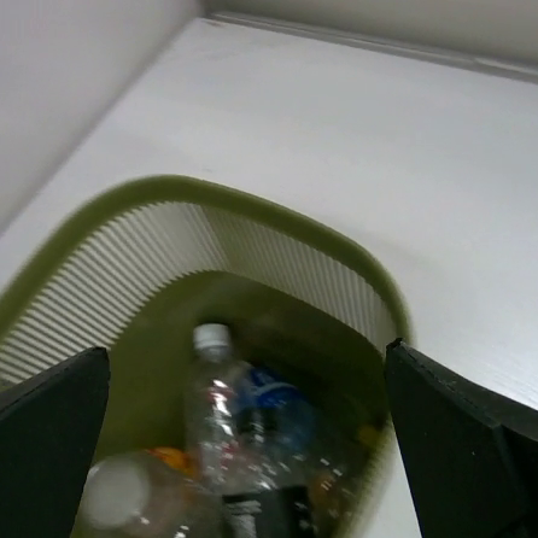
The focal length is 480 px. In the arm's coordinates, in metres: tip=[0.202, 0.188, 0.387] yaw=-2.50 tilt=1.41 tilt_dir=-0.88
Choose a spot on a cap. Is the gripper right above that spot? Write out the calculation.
Cap: pixel (208, 334)
Where the gripper would land: (353, 485)
Error right in the image: about -0.111 m
Error up in the image: about 0.125 m
Image right, in the arm's axes = (cos(yaw), sin(yaw)) = (cos(-2.50), sin(-2.50)) = (-0.801, -0.598)
Image up, in the arm's axes = (-sin(yaw), cos(yaw)) = (0.598, -0.801)
Move = error right * image right + error up * image up = -0.111 * (-0.801, -0.598) + 0.125 * (0.598, -0.801) = (0.164, -0.034) m
New position = tip + move = (0.202, 0.188) + (0.164, -0.034) = (0.366, 0.154) m
Distance to move = sqrt(0.164^2 + (-0.034)^2) = 0.167 m
Lined up (within 0.02 m)? 0.167 >= 0.02, so no
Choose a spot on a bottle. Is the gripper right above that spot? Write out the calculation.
Bottle: pixel (155, 524)
Where the gripper would land: (353, 485)
Error right in the image: about -0.138 m
Error up in the image: about -0.029 m
Image right, in the arm's axes = (cos(yaw), sin(yaw)) = (cos(-2.50), sin(-2.50)) = (-0.801, -0.598)
Image up, in the arm's axes = (-sin(yaw), cos(yaw)) = (0.598, -0.801)
Move = error right * image right + error up * image up = -0.138 * (-0.801, -0.598) + (-0.029) * (0.598, -0.801) = (0.093, 0.106) m
New position = tip + move = (0.202, 0.188) + (0.093, 0.106) = (0.295, 0.294) m
Distance to move = sqrt(0.093^2 + 0.106^2) = 0.141 m
Lined up (within 0.02 m)? 0.141 >= 0.02, so no
